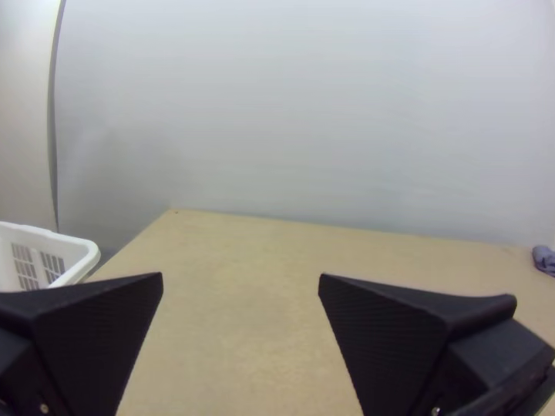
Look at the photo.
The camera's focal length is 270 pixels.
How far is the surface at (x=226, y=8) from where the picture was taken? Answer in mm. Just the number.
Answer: 440
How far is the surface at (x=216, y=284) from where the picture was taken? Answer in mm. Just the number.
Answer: 302
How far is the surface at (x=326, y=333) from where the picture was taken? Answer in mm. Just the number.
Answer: 247
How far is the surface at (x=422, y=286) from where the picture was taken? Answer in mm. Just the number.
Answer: 341
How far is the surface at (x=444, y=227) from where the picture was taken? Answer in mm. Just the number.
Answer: 619
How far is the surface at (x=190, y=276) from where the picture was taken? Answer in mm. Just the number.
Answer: 308
